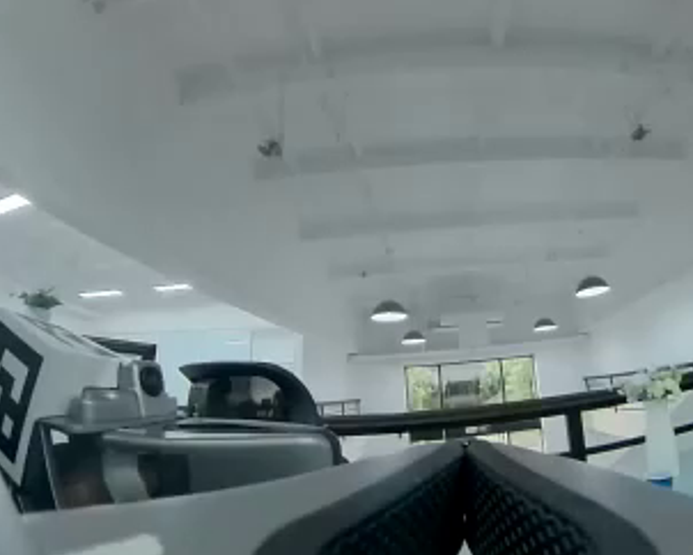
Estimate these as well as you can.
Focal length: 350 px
Prompt: Depth of point (480, 310) from the viewer? Tell me briefly.
Response: Point (480, 310) has a depth from the camera of 6.79 m.

Prompt: Distance of point (219, 58) from the lens? Tell me briefly.
Response: In camera coordinates, point (219, 58) has a depth of 2.75 m.

Prompt: Report the depth value at point (359, 168). Tell me briefly.
Response: The range from the camera to point (359, 168) is 3.98 m.

Prompt: Does the camera see point (287, 216) from a shorter distance than point (166, 131)? Write 1 for yes and 0 for no.
Response: 0

Prompt: what depth is point (402, 294) at
Tell me briefly.
Response: Point (402, 294) lies at roughly 7.09 m from the camera.

Prompt: What's the range from the camera to point (338, 269)? Tell me briefly.
Response: The depth of point (338, 269) is 6.33 m.

